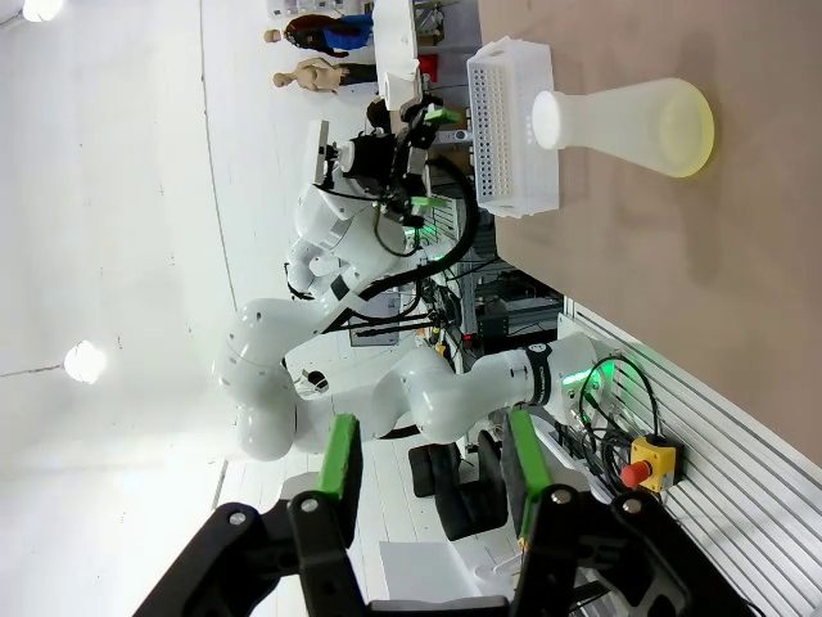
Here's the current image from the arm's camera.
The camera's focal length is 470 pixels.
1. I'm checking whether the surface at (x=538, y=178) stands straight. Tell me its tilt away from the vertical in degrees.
6°.
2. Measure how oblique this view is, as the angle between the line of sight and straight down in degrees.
81°.
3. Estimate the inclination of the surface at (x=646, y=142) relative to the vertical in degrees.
14°.
